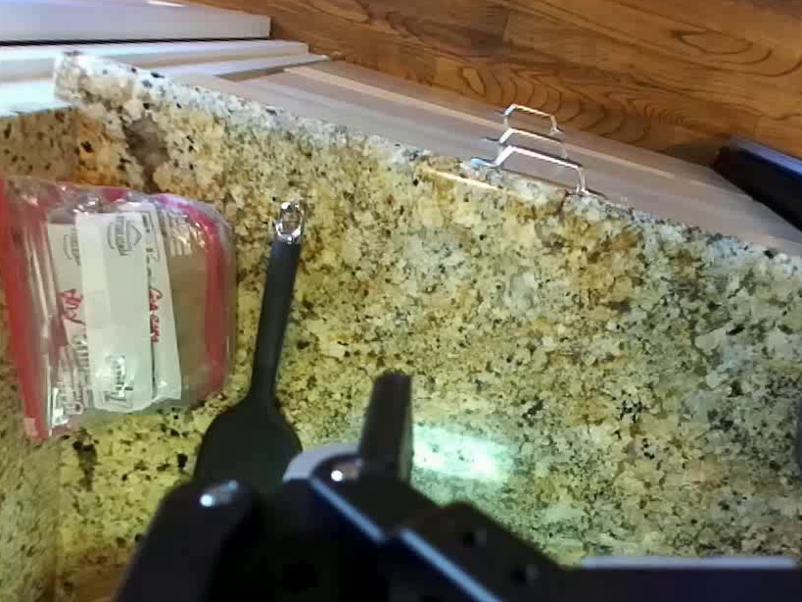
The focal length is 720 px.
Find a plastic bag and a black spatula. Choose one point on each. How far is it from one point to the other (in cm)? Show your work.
Plastic bag: at (116, 257), depth ≈ 51.2 cm
Black spatula: at (251, 443), depth ≈ 64.4 cm
Difference across the image ≈ 16.0 cm
Depth difference = 64.4 - 51.2 = 13.2 cm
Straight-line distance = √(difference across the image² + depth difference²) = √(16.0² + 13.2²) = 20.7 cm
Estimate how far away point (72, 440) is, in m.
0.661
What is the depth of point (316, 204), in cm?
56.5
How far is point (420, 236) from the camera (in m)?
0.570
